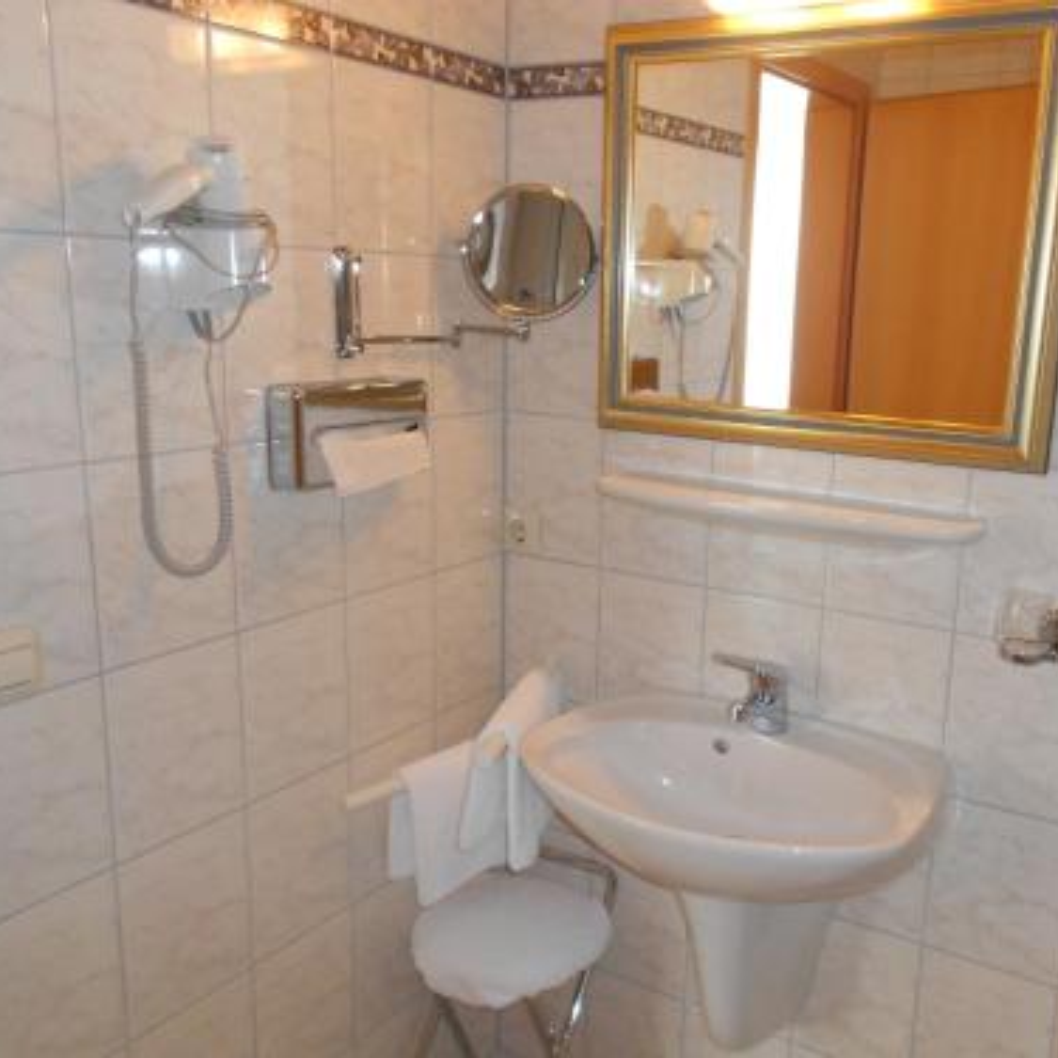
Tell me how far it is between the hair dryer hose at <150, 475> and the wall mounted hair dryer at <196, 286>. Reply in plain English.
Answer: Straight-line distance, the hair dryer hose at <150, 475> to the wall mounted hair dryer at <196, 286>: 0.21 meters.
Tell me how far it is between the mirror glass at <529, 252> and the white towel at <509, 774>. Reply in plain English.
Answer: Straight-line distance, the mirror glass at <529, 252> to the white towel at <509, 774>: 0.67 meters.
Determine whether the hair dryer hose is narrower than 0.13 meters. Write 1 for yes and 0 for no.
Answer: 1
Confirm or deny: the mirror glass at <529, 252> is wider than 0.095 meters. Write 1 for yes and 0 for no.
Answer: 1
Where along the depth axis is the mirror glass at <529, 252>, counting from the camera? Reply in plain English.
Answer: The mirror glass at <529, 252> lies at roughly 1.88 meters from the camera.
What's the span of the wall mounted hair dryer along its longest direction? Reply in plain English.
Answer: In real life, the wall mounted hair dryer is about 0.45 meters long.
